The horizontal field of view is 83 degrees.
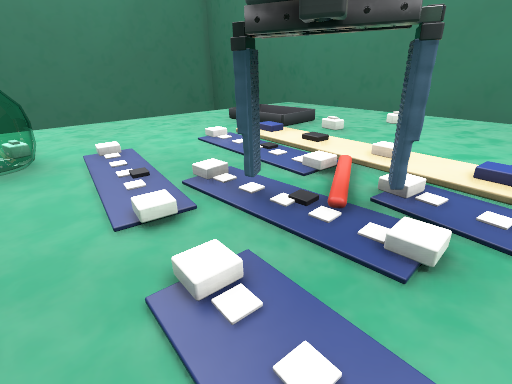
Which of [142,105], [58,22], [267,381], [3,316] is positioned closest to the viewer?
[267,381]

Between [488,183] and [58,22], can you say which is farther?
[58,22]

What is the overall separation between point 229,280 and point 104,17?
5.723 ft

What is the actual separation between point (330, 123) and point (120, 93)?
1.374m

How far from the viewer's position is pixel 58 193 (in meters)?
0.348

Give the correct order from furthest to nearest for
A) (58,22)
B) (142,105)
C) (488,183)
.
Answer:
(142,105) → (58,22) → (488,183)

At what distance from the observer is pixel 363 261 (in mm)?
203

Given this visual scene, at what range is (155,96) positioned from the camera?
5.603ft

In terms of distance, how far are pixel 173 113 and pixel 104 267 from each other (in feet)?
5.662

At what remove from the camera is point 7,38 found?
1275 mm

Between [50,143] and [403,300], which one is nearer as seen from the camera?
[403,300]

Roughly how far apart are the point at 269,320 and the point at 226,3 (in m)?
1.771

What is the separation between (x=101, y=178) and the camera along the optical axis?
378 millimetres

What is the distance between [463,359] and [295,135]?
0.467 m

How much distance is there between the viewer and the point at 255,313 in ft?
0.531

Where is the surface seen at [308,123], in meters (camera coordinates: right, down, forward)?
(0.134, -0.175, 0.738)

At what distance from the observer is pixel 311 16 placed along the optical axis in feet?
0.656

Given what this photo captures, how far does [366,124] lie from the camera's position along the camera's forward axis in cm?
70.3

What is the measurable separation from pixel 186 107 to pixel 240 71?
5.535 ft

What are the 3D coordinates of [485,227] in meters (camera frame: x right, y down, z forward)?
(0.190, 0.029, 0.239)

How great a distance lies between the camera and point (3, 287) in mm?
195

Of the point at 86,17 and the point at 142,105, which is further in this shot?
the point at 142,105

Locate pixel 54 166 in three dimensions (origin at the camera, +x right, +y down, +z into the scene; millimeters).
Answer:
(-315, -40, 452)
